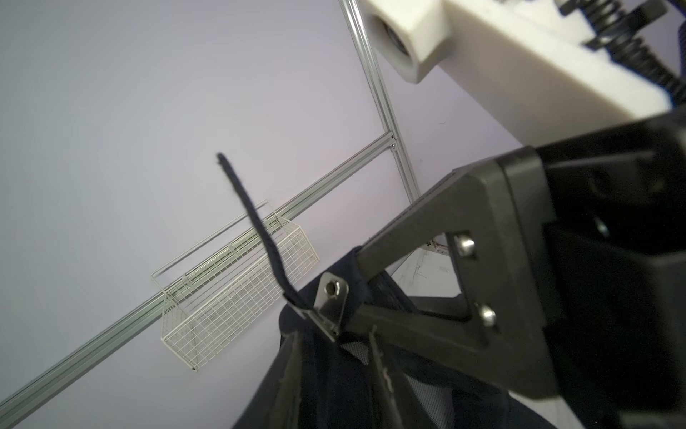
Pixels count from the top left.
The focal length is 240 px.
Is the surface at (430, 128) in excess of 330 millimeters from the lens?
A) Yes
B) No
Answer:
A)
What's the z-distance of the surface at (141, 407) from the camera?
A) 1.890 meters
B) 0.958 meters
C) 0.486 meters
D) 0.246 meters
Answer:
C)
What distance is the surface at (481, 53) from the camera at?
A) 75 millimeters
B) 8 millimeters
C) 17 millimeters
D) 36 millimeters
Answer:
A)
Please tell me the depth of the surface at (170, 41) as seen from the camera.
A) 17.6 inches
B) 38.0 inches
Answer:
A)
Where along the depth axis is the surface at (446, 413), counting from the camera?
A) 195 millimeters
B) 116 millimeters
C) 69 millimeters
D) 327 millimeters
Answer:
B)
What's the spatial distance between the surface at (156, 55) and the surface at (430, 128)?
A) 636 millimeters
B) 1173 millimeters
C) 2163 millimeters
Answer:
A)
